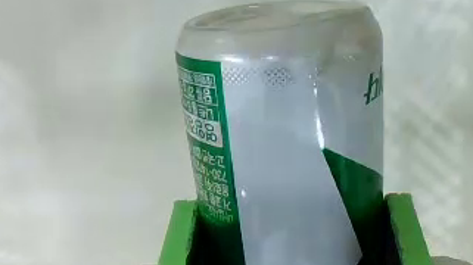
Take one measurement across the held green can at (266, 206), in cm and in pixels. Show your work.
True span ≈ 4.6 cm
Edges: (198, 207), (382, 205)
Span in pixels = sqrt((382 - 198)^2 + (207 - 205)^2) = 184 px
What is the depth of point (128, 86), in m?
0.22
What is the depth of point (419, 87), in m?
0.23
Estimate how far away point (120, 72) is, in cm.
22.2
